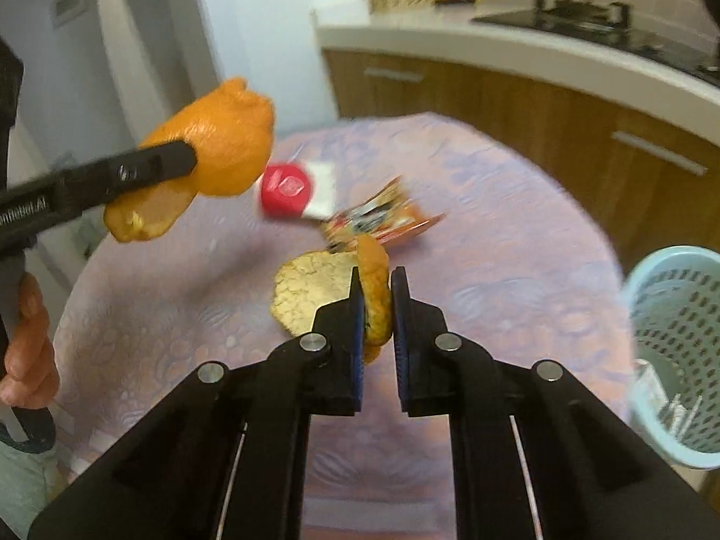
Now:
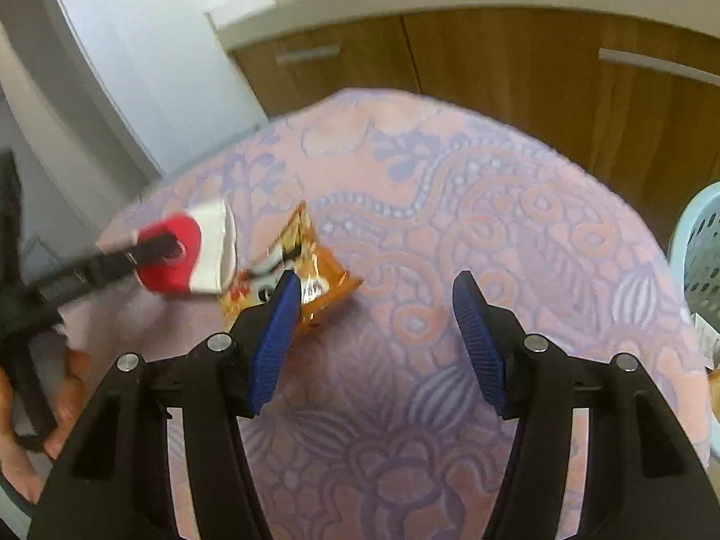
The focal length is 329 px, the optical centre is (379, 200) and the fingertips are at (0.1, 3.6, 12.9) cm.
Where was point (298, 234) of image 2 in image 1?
[392, 195]
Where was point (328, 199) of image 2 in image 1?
[408, 183]
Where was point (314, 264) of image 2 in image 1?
[406, 211]
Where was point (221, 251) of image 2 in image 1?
[331, 195]
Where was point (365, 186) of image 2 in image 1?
[435, 181]
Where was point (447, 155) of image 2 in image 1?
[493, 175]
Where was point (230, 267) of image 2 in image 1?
[333, 207]
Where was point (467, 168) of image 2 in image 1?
[504, 186]
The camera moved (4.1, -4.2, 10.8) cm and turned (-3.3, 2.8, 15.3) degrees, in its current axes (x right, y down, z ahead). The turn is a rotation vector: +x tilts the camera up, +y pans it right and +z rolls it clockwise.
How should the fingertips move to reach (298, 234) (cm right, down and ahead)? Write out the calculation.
Same point in image 1: (392, 195)
Lens distortion: small
Corrected for the turn = (392, 195) rotated by (3.3, -2.8, -15.3) degrees = (372, 175)
Shift in x = 372 − 298 = 74 px
Pixels from centre = 372 − 379 = -7 px
Depth = (focal length × move right − pixels from centre × move ahead) / shift = (329 × 4.1 − (-7) × 10.8) / 74 = (1348.9 − (-75.6)) / 74 = 1424.5 / 74 = 19.2 cm
Right of the camera = (x − centre x) × depth / focal length = (298 − 379) × 19.2 / 329 = -4.7 cm
Down from the camera = (y − centre y) × depth / focal length = (234 − 200) × 19.2 / 329 = 2.0 cm
Offset = (right, down, depth) − fingertips = (-4.7, 2.0, 19.2) − (0.1, 3.6, 12.9) = (-4.8, -1.6, 6.3) cm
Would the fingertips close on that exact spot? no
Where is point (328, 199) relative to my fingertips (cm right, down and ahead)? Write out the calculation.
Same point in image 1: (408, 183)
Lens distortion: small
Corrected for the turn = (408, 183) rotated by (3.3, -2.8, -15.3) degrees = (384, 159)
Shift in x = 384 − 328 = 56 px
Pixels from centre = 384 − 379 = 5 px
Depth = (focal length × move right − pixels from centre × move ahead) / shift = (329 × 4.1 − 5 × 10.8) / 56 = (1348.9 − 54) / 56 = 1294.9 / 56 = 23.1 cm
Right of the camera = (x − centre x) × depth / focal length = (328 − 379) × 23.1 / 329 = -3.6 cm
Down from the camera = (y − centre y) × depth / focal length = (199 − 200) × 23.1 / 329 = -0.1 cm
Offset = (right, down, depth) − fingertips = (-3.6, -0.1, 23.1) − (0.1, 3.6, 12.9) = (-3.7, -3.7, 10.2) cm
Would the fingertips close on that exact spot? no
